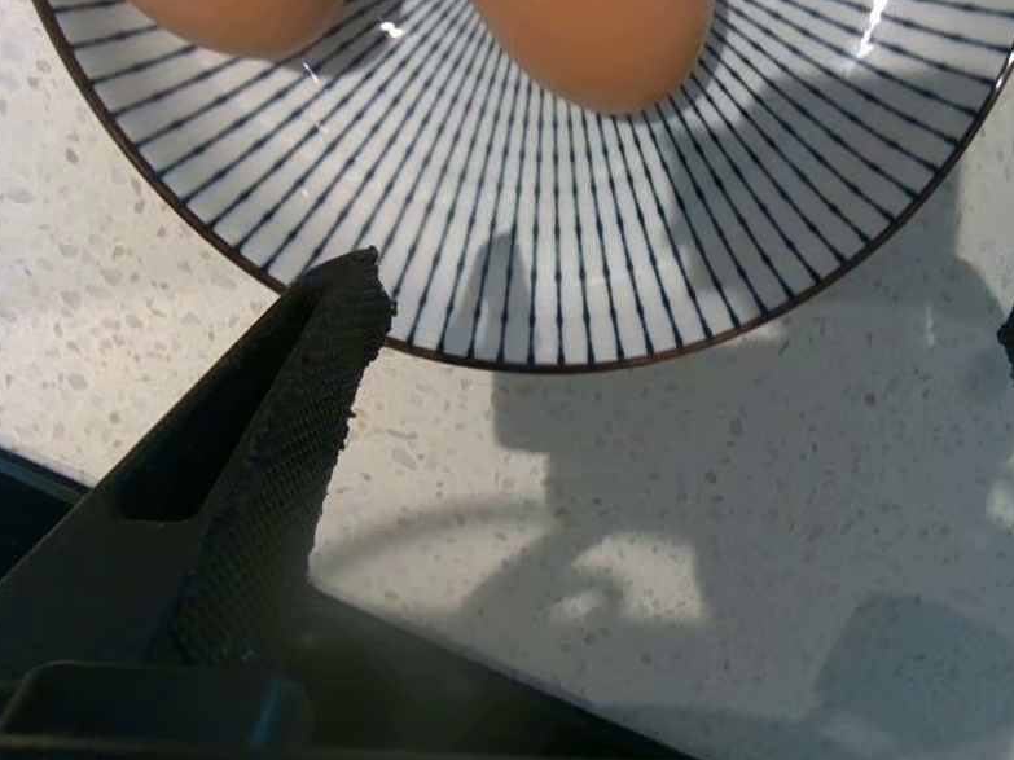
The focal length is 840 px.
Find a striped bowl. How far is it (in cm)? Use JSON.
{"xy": [597, 238], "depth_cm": 18.6}
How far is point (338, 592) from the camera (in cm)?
23.3
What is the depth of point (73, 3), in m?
0.149
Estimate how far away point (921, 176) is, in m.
0.171
